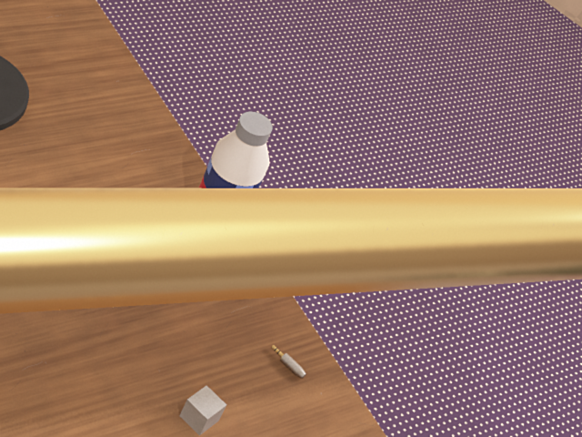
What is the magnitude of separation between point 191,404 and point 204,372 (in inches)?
2.30

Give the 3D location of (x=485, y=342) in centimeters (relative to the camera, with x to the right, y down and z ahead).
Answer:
(37.5, 24.0, 243.7)

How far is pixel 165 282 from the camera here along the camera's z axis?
21.09 inches

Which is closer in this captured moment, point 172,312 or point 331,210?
point 331,210

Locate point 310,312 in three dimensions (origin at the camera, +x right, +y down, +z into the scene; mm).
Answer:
(36, 174, 2338)

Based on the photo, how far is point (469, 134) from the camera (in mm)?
2878

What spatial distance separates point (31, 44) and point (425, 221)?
0.759 m

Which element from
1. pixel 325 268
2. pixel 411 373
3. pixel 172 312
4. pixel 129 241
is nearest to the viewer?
pixel 129 241

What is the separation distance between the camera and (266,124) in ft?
3.634

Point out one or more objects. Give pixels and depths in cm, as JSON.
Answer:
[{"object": "block", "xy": [203, 410], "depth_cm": 101.0}]

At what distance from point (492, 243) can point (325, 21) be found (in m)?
2.400

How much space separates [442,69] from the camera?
301.7cm

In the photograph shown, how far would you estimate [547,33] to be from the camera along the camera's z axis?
10.796 feet

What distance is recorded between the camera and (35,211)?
0.503 metres

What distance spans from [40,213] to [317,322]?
1841 mm

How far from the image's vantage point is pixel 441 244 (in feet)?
2.034

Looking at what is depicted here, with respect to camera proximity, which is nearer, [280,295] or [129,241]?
[129,241]

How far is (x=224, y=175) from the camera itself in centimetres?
111.8
